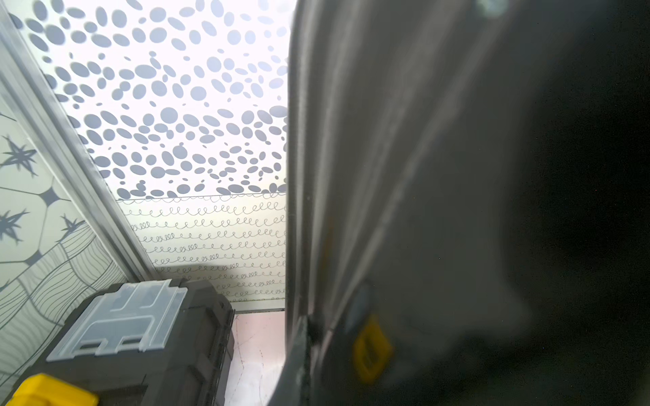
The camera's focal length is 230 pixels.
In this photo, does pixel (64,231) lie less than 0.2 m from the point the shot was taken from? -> No.
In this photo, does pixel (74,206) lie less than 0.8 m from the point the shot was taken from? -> Yes.
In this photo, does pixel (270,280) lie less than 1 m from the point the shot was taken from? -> Yes.
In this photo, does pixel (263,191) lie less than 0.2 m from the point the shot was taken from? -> No.
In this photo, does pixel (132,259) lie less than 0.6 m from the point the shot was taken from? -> Yes.
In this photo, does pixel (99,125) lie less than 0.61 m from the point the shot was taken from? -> Yes.
